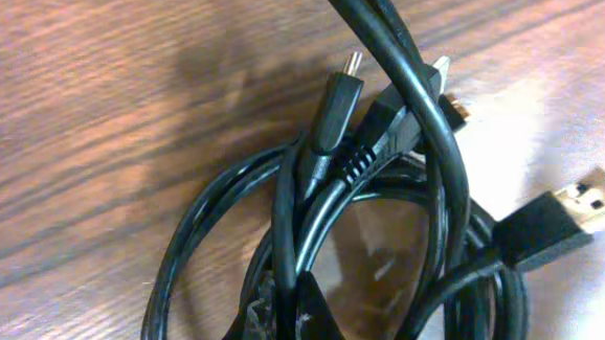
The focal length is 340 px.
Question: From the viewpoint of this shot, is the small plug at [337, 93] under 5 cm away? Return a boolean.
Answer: False

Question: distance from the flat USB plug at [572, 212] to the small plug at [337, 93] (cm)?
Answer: 6.4

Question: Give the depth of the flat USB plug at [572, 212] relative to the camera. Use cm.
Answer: 8.3

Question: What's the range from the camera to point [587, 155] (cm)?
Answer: 17.0

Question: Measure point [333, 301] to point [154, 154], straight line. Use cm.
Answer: 8.8

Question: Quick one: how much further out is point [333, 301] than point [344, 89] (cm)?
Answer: 4.6

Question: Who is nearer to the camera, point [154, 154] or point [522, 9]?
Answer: point [154, 154]

